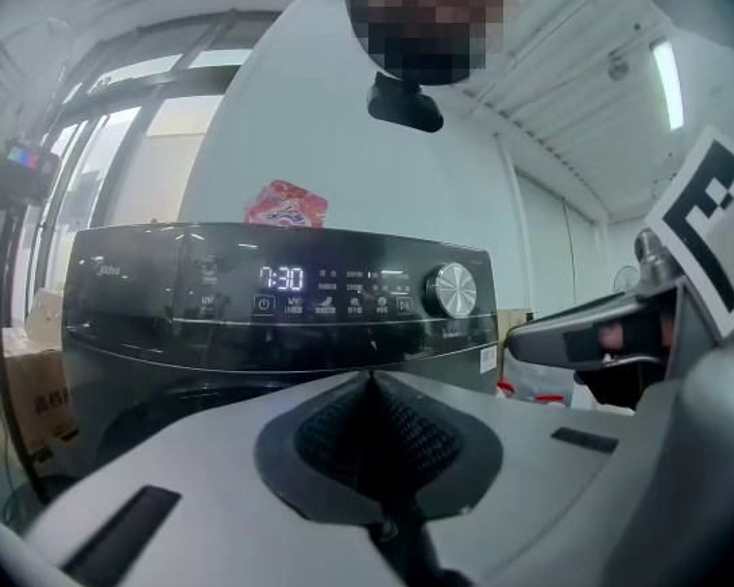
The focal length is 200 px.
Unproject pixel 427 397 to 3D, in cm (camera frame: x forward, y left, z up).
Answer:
(8.5, -2.6, -4.7)

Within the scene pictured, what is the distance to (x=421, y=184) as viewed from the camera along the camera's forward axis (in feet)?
4.041

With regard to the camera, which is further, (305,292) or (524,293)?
(524,293)

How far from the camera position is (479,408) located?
0.070 metres

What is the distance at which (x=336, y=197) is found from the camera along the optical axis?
1.039 metres

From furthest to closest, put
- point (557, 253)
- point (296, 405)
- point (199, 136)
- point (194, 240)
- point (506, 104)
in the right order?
point (557, 253) → point (506, 104) → point (199, 136) → point (194, 240) → point (296, 405)

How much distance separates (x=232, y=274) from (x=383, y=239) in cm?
16.0

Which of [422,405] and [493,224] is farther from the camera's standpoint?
[493,224]

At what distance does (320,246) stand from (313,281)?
0.037 meters

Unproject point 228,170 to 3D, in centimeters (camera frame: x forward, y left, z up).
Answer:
(84.2, 73.9, 63.5)

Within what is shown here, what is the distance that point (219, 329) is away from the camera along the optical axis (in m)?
0.161

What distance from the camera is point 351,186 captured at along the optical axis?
1067 mm

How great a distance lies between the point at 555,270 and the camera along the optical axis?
2068mm

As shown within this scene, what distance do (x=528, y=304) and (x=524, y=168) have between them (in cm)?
178.2

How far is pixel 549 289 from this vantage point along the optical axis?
1996 mm

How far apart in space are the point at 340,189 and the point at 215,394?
3.673 feet

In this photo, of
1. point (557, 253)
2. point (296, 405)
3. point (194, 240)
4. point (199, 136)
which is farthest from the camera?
point (557, 253)

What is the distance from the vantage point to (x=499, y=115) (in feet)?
4.912

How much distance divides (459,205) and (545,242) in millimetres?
1711

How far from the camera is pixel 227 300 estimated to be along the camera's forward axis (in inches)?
6.52

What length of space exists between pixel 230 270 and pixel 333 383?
147 millimetres

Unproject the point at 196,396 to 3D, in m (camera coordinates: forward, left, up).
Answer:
(0.146, 0.155, -0.097)

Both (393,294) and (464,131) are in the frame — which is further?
(464,131)
